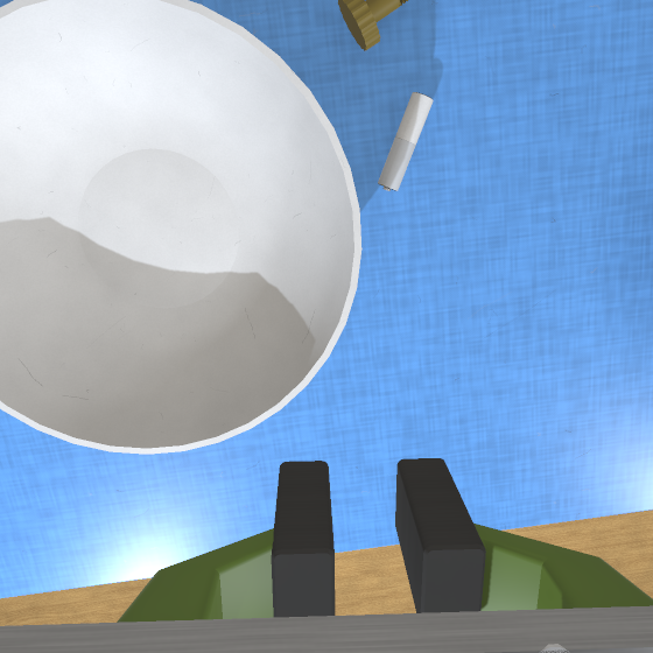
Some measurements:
Is the battery sitting left or right of the fingertips? -> Pretty sure it's right.
Tool tip moves 100 mm along its heading. Still short of the battery afterwards? -> Yes.
Where is the bowl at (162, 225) vertically relative to where my hand is pointing, in the wrist camera image? -> Roughly 36 mm up.
